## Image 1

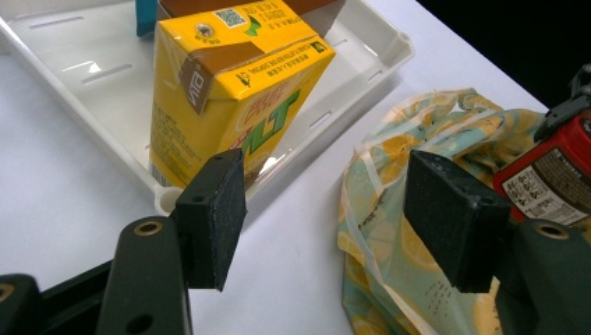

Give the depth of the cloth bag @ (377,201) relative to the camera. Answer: 7.8 inches
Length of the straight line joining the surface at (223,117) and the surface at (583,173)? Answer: 9.4 inches
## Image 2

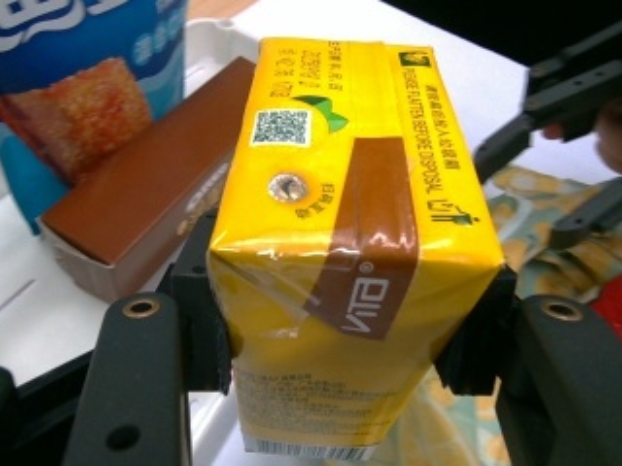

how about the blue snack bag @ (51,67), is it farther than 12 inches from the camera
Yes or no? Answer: no
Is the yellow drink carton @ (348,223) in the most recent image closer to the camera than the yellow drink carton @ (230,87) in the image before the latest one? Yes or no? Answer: yes
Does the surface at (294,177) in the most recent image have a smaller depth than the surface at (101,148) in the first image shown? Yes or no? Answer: yes
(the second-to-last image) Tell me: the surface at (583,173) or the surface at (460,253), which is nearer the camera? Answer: the surface at (460,253)
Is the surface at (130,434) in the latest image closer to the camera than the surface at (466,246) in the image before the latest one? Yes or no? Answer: yes
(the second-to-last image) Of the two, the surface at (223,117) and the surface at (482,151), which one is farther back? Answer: the surface at (482,151)
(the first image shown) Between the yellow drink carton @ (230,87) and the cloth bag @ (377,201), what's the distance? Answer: 5.2 inches
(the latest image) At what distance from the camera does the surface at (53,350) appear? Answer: 8.5 inches
